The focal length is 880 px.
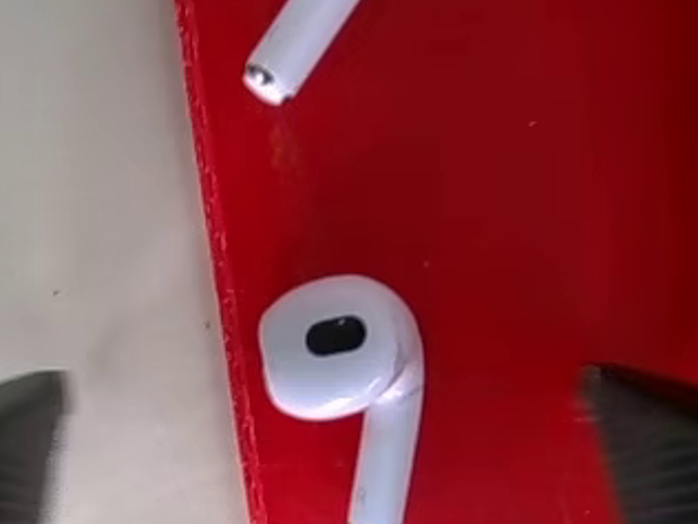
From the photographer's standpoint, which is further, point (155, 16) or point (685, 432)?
point (155, 16)

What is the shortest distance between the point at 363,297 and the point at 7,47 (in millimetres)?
54

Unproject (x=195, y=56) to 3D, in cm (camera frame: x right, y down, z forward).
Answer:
(-1.8, -2.4, 10.1)

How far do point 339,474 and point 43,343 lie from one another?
4.1 cm

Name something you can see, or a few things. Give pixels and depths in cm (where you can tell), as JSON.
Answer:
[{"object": "earbuds", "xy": [347, 372], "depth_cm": 9.0}, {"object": "red tray", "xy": [588, 129]}]

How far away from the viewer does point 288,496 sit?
105 millimetres

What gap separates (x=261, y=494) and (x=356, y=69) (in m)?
0.05

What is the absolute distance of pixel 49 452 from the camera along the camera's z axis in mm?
86

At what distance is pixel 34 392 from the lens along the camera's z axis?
0.09 meters

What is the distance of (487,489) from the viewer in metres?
0.10

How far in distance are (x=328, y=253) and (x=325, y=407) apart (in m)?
0.02

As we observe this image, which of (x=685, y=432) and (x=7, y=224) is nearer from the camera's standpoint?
(x=685, y=432)

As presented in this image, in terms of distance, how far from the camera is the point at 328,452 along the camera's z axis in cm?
10.4

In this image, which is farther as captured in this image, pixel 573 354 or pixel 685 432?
pixel 573 354

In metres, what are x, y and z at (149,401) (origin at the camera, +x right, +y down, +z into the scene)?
(-0.026, 0.018, 0.109)

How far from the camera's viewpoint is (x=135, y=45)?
107mm

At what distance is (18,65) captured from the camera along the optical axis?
10.6 centimetres

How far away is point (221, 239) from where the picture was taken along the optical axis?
0.10 metres
